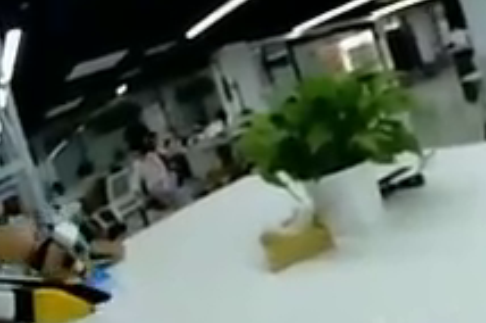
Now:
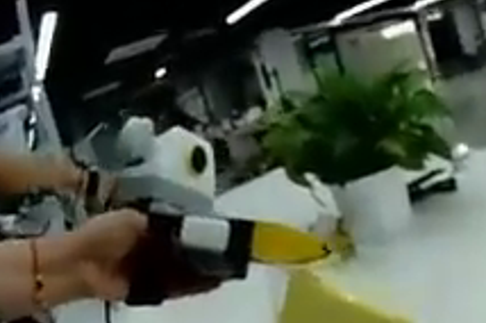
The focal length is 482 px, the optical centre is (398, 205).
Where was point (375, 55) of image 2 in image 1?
[334, 66]
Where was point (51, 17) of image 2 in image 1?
[15, 34]
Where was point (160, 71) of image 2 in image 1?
[121, 88]
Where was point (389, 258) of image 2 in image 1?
[366, 247]
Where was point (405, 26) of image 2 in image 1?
[363, 36]
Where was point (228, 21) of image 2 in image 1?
[188, 35]
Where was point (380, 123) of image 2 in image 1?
[351, 121]
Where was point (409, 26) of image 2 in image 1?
[367, 36]
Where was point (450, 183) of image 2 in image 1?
[418, 178]
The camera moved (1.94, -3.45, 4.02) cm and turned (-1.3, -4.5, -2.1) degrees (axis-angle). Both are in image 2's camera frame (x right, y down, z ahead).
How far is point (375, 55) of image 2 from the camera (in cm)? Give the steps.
Same point in image 1: (334, 66)
Lens distortion: too large to triangulate
Depth ≈ 563.7 cm
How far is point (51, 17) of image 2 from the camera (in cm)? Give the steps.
Same point in image 1: (15, 34)
Lens distortion: too large to triangulate
Depth ≈ 341.8 cm
